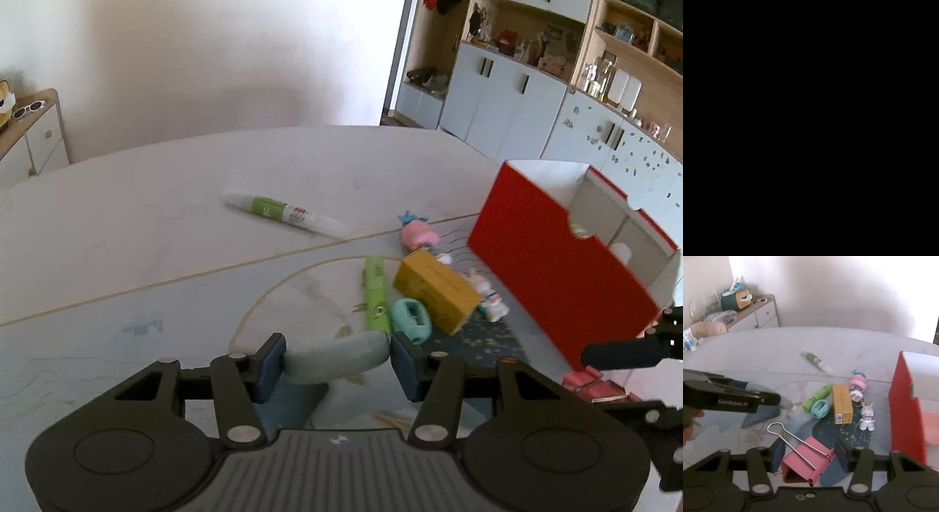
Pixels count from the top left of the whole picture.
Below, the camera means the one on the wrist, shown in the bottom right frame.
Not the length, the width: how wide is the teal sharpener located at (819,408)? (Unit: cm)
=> About 3.8 centimetres.
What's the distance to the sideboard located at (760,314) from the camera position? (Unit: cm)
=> About 94.8 centimetres.
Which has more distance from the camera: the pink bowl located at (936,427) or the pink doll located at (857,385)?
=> The pink doll.
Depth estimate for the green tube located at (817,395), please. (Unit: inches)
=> About 12.5 inches.
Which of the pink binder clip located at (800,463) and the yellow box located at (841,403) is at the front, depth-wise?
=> The pink binder clip.
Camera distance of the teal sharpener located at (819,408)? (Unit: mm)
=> About 296 millimetres.
